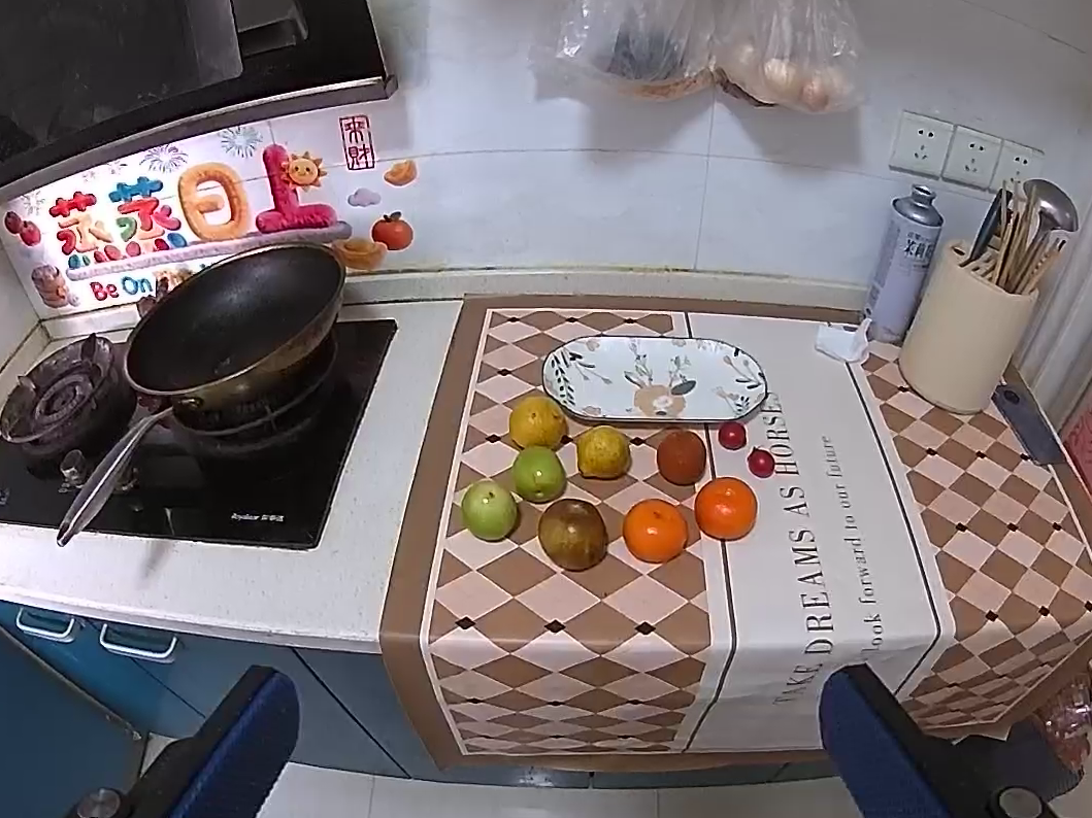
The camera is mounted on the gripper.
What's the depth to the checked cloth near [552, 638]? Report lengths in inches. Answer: 22.4 in
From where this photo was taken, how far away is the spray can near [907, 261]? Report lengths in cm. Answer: 75.0 cm
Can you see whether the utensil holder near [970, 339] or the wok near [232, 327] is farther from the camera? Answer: The wok
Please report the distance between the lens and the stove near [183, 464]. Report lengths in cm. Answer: 71.5 cm
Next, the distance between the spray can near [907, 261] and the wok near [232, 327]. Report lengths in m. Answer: 0.951 m
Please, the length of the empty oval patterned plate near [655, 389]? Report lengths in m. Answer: 0.286 m
